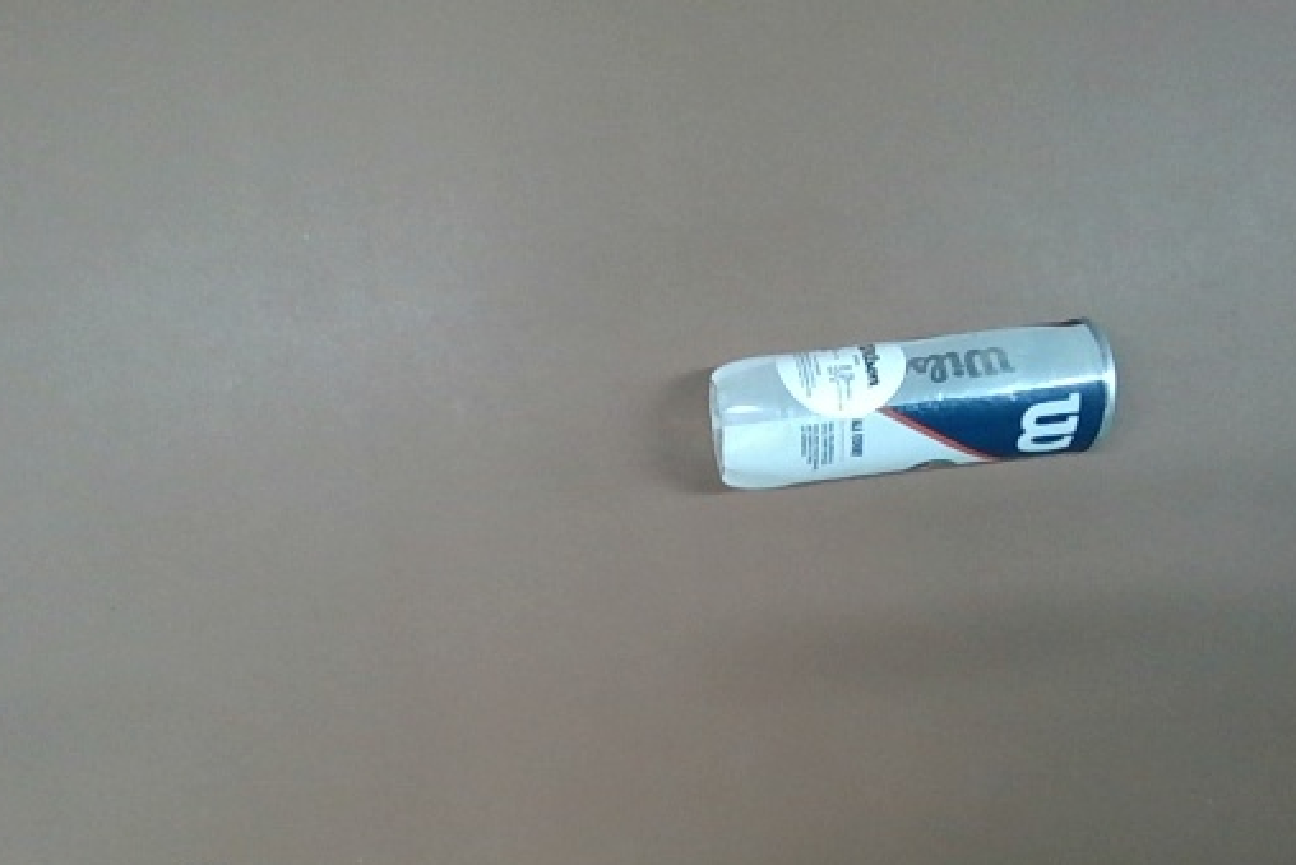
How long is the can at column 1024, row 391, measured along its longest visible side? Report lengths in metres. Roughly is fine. It measures roughly 0.22 metres.
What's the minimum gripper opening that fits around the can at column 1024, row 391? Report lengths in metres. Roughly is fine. About 0.07 metres.
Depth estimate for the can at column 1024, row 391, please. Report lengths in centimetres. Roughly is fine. 53 centimetres or so.
